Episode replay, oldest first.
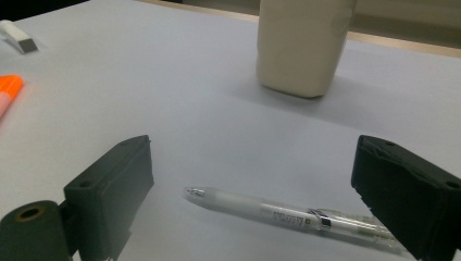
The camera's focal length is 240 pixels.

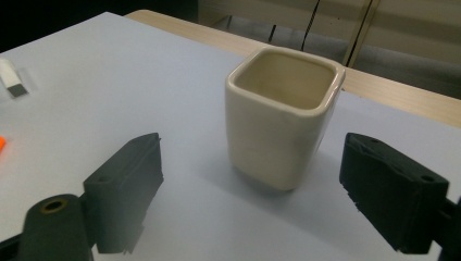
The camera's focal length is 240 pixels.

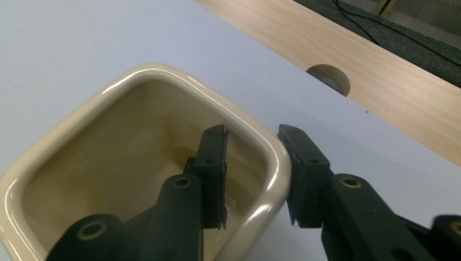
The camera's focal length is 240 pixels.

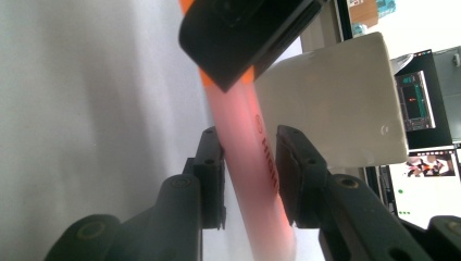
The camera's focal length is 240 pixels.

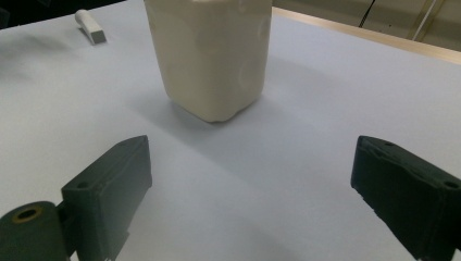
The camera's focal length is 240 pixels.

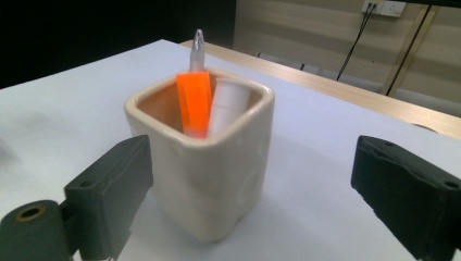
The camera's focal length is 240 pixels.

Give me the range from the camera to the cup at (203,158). The camera is 12.4 centimeters from the cup at (203,158).
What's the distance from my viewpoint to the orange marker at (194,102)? The camera is 16.5 centimeters from the orange marker at (194,102).
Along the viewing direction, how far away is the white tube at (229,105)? The depth is 17.3 centimeters.
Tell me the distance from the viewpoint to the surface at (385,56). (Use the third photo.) Maybe 26.7 centimeters.
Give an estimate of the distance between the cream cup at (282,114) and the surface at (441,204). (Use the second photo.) Looks like 10.7 centimeters.
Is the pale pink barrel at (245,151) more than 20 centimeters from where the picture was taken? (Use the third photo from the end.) no
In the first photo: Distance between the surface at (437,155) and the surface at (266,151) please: It's about 14.2 centimeters.
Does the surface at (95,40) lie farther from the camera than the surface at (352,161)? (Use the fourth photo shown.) no
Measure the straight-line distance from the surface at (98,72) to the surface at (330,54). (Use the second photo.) I'd say 162.9 centimeters.
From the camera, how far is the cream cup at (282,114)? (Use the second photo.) Approximately 16.4 centimeters.
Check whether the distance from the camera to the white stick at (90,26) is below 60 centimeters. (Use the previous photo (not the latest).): yes
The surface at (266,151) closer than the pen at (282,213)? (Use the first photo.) no
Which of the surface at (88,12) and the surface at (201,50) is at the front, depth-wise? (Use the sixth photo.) The surface at (201,50).
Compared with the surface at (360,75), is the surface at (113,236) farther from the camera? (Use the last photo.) no
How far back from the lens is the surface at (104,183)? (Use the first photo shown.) Estimated at 6.1 centimeters.
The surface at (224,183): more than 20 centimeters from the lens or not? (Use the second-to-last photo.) no
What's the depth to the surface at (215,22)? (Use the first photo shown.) About 43.3 centimeters.
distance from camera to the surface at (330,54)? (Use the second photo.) I'd estimate 165.5 centimeters.
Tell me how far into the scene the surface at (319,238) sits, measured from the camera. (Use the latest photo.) The depth is 19.1 centimeters.
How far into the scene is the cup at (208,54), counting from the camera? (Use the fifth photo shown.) Around 16.4 centimeters.
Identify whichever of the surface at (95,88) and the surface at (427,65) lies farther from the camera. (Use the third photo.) It's the surface at (427,65).
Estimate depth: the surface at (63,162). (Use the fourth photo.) It's 8.5 centimeters away.
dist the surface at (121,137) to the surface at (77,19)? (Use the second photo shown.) Just about 71.9 centimeters.
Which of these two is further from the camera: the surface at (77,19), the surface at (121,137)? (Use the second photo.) The surface at (77,19) is the more distant one.
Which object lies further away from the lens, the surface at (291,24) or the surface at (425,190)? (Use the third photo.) Farther: the surface at (291,24)
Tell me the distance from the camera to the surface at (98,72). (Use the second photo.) About 39.1 centimeters.
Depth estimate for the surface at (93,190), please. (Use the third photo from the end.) 9.2 centimeters, roughly.
